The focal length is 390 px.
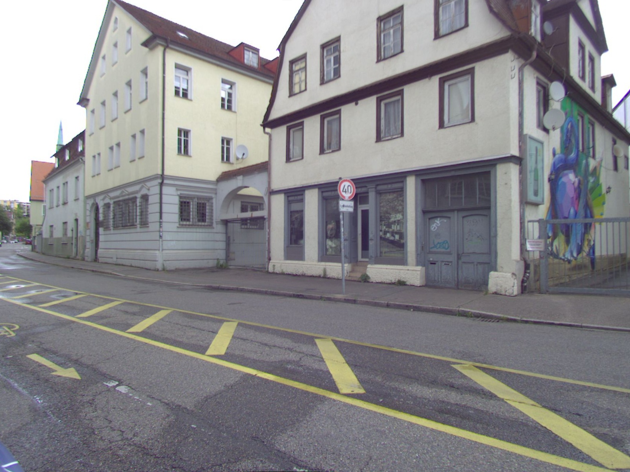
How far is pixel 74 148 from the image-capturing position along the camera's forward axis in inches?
1269

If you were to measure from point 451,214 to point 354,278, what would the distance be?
12.9 ft

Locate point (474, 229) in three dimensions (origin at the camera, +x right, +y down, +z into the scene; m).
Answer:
(4.61, -0.20, 11.77)

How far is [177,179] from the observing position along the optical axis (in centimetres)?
1913

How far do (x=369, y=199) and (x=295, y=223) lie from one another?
3961 mm

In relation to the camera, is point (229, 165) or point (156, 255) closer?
point (156, 255)

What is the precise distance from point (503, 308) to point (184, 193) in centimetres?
1547

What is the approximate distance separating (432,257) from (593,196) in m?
8.66

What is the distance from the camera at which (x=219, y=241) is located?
20621 mm

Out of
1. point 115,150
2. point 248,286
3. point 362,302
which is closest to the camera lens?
point 362,302

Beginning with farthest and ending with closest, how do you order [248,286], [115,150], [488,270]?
[115,150] > [248,286] > [488,270]

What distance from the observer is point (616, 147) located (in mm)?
19322

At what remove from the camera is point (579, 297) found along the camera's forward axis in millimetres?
10265

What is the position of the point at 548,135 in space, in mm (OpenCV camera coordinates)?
(7332, -3094, 12898)

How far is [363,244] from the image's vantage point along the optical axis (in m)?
15.0

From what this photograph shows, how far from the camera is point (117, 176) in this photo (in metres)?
21.9

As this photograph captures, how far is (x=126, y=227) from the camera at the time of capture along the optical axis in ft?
69.9

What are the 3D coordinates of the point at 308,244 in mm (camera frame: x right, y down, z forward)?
(-267, 355, 15918)

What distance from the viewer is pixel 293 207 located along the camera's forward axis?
1687cm

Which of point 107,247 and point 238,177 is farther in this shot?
point 107,247

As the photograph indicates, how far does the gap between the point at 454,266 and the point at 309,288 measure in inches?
174

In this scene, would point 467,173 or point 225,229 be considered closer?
point 467,173

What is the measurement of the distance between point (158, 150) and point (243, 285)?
9.36 m
